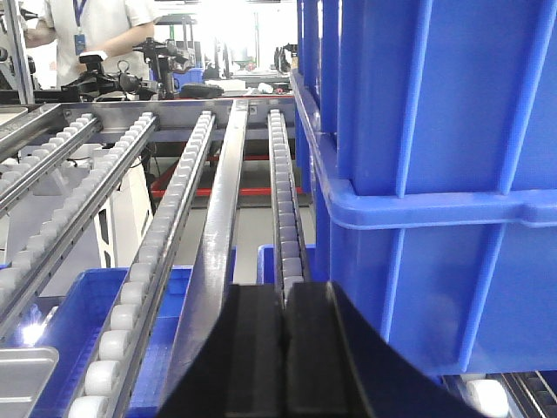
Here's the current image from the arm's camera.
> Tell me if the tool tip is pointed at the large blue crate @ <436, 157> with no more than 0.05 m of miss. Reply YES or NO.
NO
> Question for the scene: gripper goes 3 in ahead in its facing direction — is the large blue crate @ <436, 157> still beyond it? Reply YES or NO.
YES
